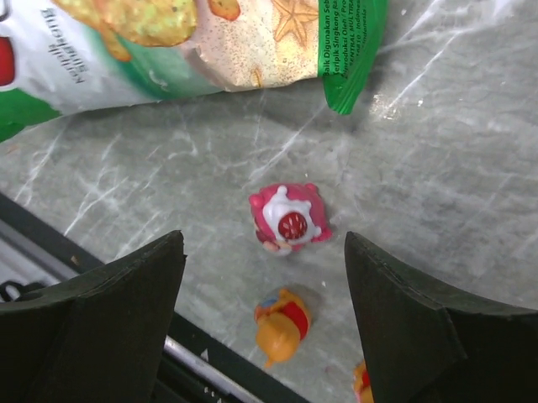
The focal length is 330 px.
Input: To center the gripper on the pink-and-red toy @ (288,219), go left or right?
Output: Right, as far as I can tell.
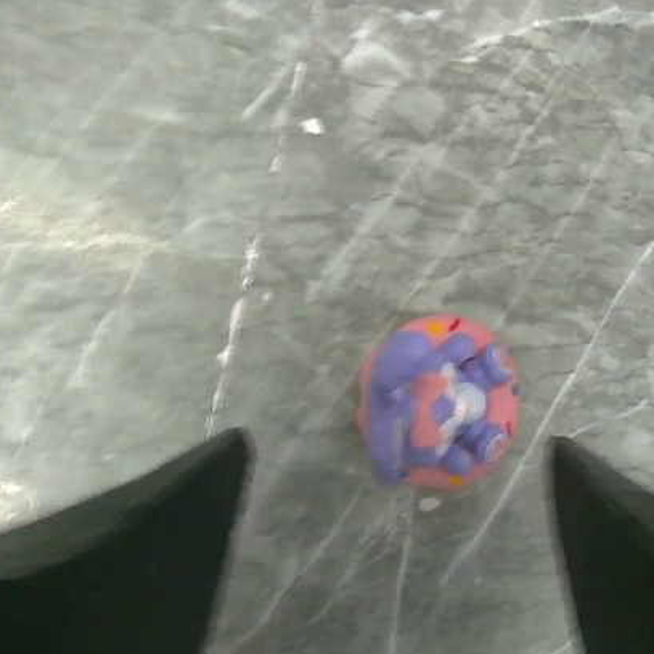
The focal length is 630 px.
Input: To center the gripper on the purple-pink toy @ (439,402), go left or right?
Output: Right, as far as I can tell.
